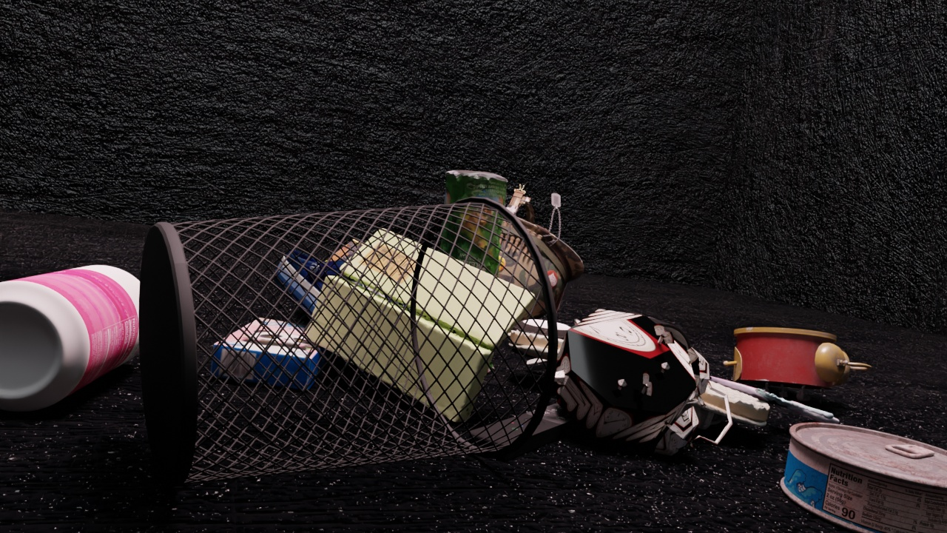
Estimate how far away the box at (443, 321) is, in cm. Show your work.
Edges: (323, 279), (488, 370)
Real size ≈ 17.0 cm
Size in the image = √((488 − 323)² + (370 − 279)²) = 188 px
Focal length ≈ 680 px
Depth = focal length × real size / size in the image = 680 × 17.0 / 188 = 61.5 cm
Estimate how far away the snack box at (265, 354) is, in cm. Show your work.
Edges: (214, 344), (320, 359)
Real size ≈ 10.5 cm
Size in the image = √((320 − 214)² + (359 − 344)²) = 107 px
Depth = focal length × real size / size in the image = 680 × 10.5 / 107 = 66.7 cm
